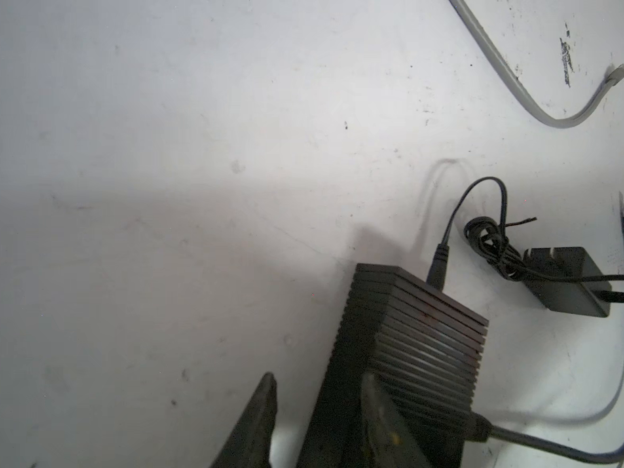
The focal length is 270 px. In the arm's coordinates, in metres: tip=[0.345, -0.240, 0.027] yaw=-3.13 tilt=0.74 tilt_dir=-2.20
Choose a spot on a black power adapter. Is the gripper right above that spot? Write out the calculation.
Black power adapter: at (571, 297)
Where the gripper would land: (289, 366)
Offset right in the picture ≈ 0.204 m
Offset up in the picture ≈ 0.015 m
Picture right, in the arm's axes = (cos(yaw), sin(yaw)) = (cos(-3.13), sin(-3.13)) = (-1.000, -0.012)
Picture up, in the arm's axes = (-sin(yaw), cos(yaw)) = (0.012, -1.000)
Move = offset right * picture right + offset up * picture up = 0.204 * (-1.000, -0.012) + 0.015 * (0.012, -1.000) = (-0.204, -0.017) m
Goal = tip + move = (0.345, -0.240) + (-0.204, -0.017) = (0.141, -0.257) m
Distance to move = sqrt((-0.204)^2 + (-0.017)^2) = 0.205 m
Lined up (within 0.02 m)? 0.205 >= 0.02, so no
